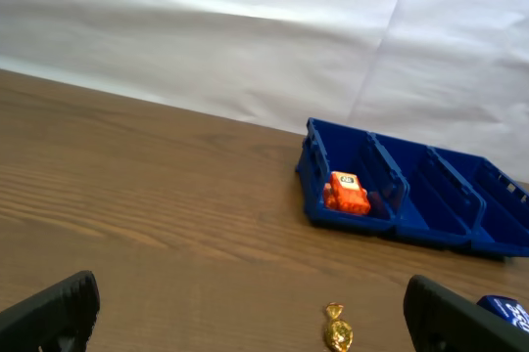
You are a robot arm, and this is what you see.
Does the gold candy appear on the left or right relative to the tool tip?

Right.

Along the line the hand is pointing, how far ahead of the fingertips does the gold candy lie in cm?

11.2 centimeters.

